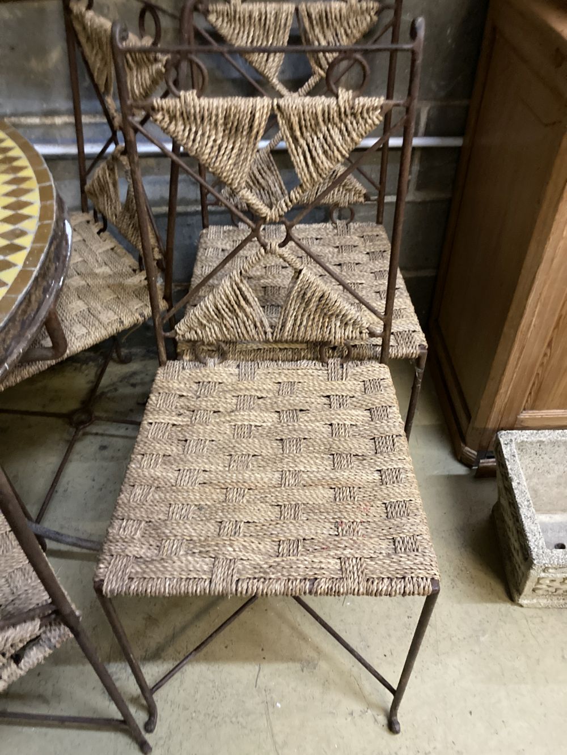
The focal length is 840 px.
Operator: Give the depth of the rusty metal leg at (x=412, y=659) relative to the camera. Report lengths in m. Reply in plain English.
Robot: From the viewpoint of this photo, the rusty metal leg at (x=412, y=659) is 1.241 metres away.
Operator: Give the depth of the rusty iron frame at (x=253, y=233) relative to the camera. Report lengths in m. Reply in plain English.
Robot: From the viewpoint of this photo, the rusty iron frame at (x=253, y=233) is 1.197 metres away.
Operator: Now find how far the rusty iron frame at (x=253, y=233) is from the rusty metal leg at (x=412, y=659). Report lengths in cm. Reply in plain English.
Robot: In the real scene, the rusty metal leg at (x=412, y=659) and the rusty iron frame at (x=253, y=233) are separated by 66.8 centimetres, point to point.
